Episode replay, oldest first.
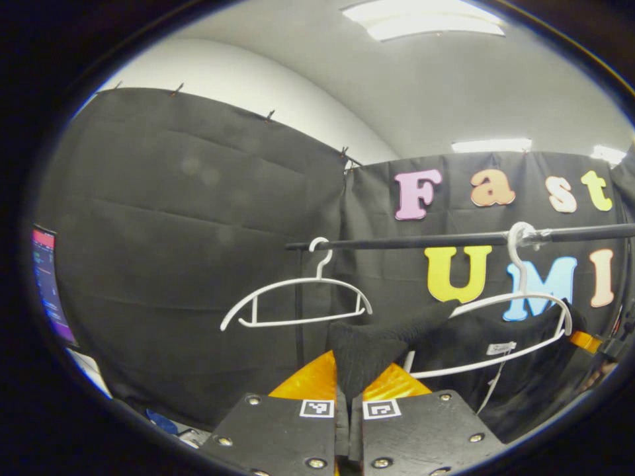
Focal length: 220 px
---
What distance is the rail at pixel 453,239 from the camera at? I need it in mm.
The distance between the camera and the rail at pixel 453,239 comes out to 238 mm.
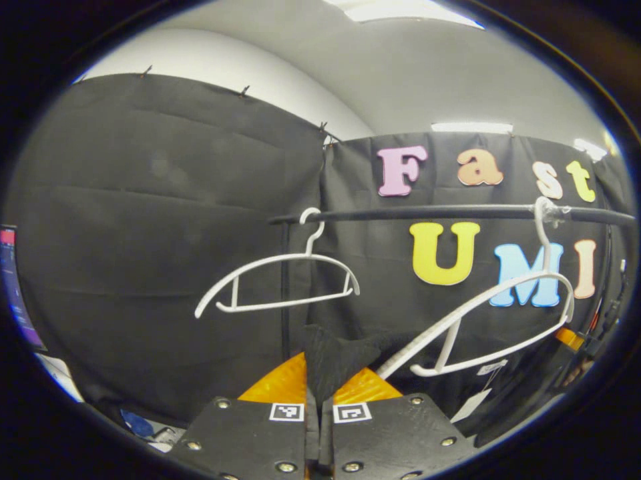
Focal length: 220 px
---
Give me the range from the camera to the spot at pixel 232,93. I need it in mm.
The spot at pixel 232,93 is at a depth of 777 mm.
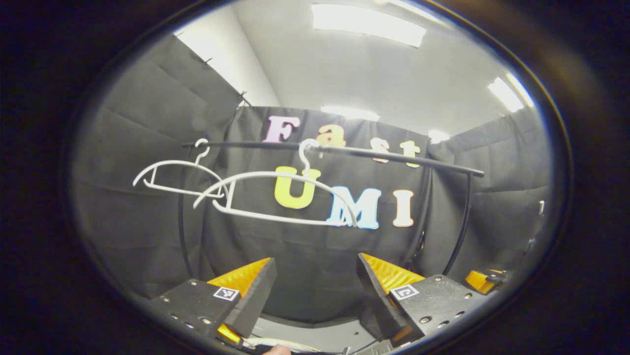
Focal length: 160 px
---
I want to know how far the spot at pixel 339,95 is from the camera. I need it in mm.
From the lens, the spot at pixel 339,95 is about 2468 mm away.
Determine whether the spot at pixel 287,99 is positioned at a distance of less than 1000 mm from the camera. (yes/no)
No
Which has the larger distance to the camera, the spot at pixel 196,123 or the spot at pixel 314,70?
Of the spot at pixel 196,123 and the spot at pixel 314,70, the more remote from the camera is the spot at pixel 314,70.
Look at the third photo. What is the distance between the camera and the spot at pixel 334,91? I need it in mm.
The estimated depth of the spot at pixel 334,91 from the camera is 2397 mm.
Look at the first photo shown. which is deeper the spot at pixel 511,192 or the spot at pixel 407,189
Out of the spot at pixel 511,192 and the spot at pixel 407,189, the one further from the camera is the spot at pixel 407,189.
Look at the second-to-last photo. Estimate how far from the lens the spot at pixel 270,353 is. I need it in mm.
The depth of the spot at pixel 270,353 is 895 mm.
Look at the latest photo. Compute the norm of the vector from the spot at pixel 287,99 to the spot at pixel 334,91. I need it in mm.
The vector from the spot at pixel 287,99 to the spot at pixel 334,91 has a length of 1037 mm.
